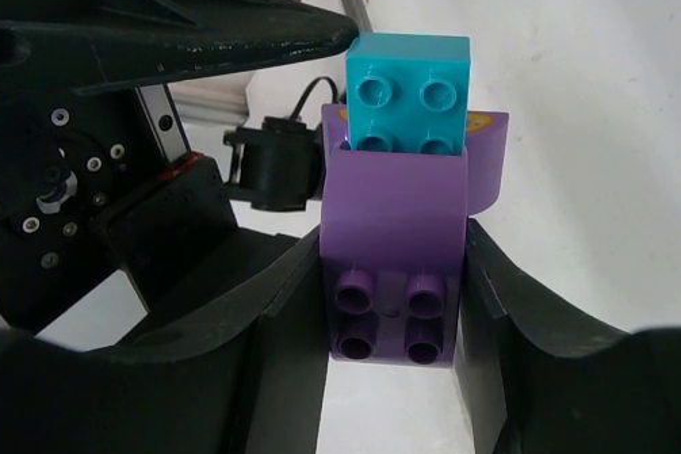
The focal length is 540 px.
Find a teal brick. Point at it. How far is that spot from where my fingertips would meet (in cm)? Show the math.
Where the fingertips would meet: pixel (398, 231), depth ≈ 14.9 cm
Teal brick: pixel (406, 80), depth ≈ 13.3 cm
Ahead = object depth − fingertip depth = 13.3 − 14.9 = -1.6 cm
Right of the fingertips ≈ 0.3 cm
Down from the fingertips ≈ -3.9 cm
Distance = √(ahead² + right² + down²) = √((-1.6)² + 0.3² + (-3.9)²) = 4.2 cm
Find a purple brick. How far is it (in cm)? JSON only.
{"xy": [394, 216], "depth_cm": 11.7}
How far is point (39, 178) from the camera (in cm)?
15.8
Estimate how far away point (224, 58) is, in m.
0.13
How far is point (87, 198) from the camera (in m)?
0.18
